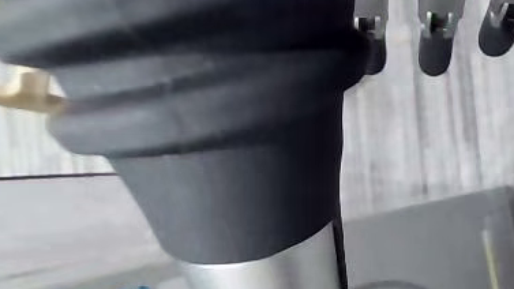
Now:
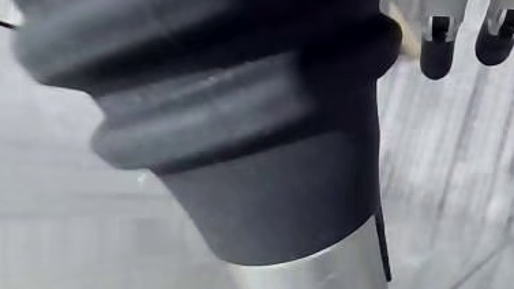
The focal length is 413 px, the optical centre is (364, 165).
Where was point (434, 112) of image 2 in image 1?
[394, 118]
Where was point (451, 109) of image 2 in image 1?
[407, 111]
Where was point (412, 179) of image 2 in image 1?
[395, 177]
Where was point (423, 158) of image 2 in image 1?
[397, 157]
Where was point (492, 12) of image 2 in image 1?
on the gripper
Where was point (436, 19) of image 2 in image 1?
on the gripper
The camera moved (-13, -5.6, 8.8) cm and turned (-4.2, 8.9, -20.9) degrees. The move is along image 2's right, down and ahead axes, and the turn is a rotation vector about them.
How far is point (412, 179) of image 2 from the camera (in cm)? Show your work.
Same point in image 1: (395, 177)
Lens distortion: small
With the camera's turn undone = (395, 177) rotated by (4.2, -8.9, 20.9) degrees = (331, 146)
Parallax in x = 331 - 412 = -81 px
Pixels from centre = 331 - 364 = -33 px
Depth = (focal length * move right - pixels from centre * move ahead) / parallax = (413 * (-13) - (-33) * 8.8) / (-81) = (-5369 - (-290.4)) / (-81) = -5078.6 / (-81) = 62.7 cm
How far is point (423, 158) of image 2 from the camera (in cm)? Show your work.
Same point in image 1: (397, 157)
Lens distortion: small
With the camera's turn undone = (397, 157) rotated by (4.2, -8.9, 20.9) degrees = (340, 128)
Parallax in x = 340 - 423 = -83 px
Pixels from centre = 340 - 364 = -24 px
Depth = (focal length * move right - pixels from centre * move ahead) / parallax = (413 * (-13) - (-24) * 8.8) / (-83) = (-5369 - (-211.2)) / (-83) = -5157.8 / (-83) = 62.1 cm
